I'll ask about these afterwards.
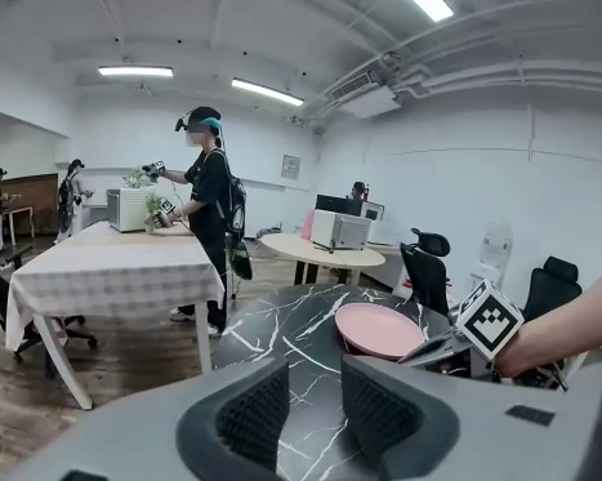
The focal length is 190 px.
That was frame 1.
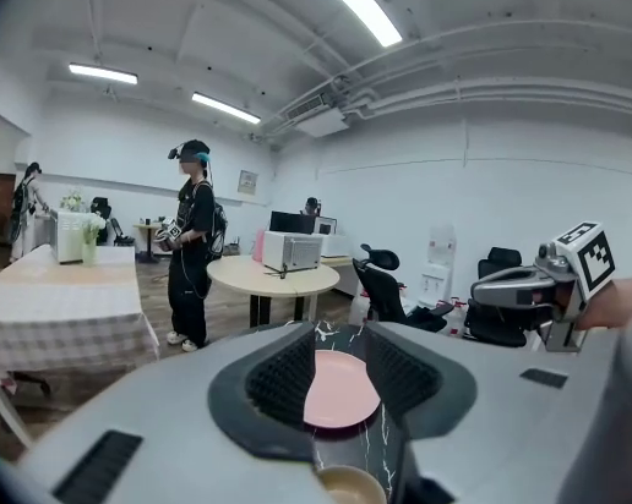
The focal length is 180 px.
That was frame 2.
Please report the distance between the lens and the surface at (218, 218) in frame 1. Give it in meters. 1.24 meters
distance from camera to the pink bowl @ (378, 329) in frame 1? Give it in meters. 0.50 meters
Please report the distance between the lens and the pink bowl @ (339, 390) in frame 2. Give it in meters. 0.41 meters
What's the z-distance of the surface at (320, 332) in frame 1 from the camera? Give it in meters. 0.47 meters
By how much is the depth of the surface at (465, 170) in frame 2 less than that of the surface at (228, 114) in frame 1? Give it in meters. 2.23 meters
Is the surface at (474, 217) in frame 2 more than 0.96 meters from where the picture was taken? Yes
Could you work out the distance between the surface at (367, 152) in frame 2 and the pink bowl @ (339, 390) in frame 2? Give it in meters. 3.00 meters
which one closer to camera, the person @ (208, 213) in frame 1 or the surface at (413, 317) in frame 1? The surface at (413, 317) in frame 1
